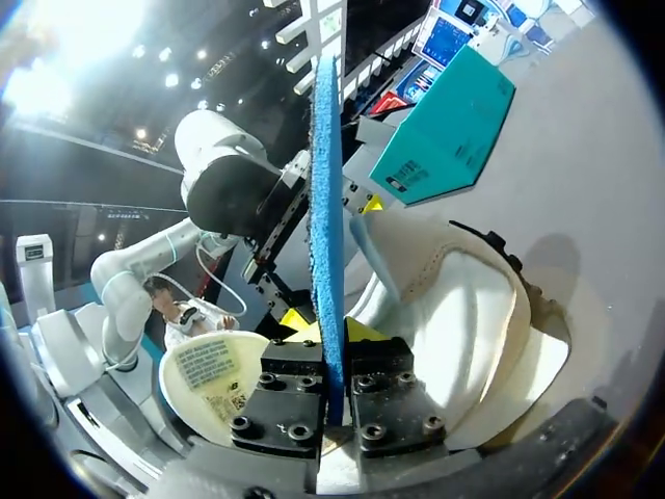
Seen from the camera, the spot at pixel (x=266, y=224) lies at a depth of 0.184 meters.
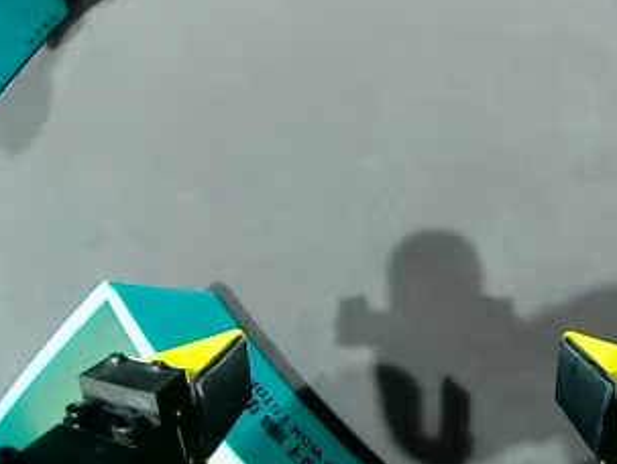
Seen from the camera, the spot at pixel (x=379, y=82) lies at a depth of 0.347 meters.
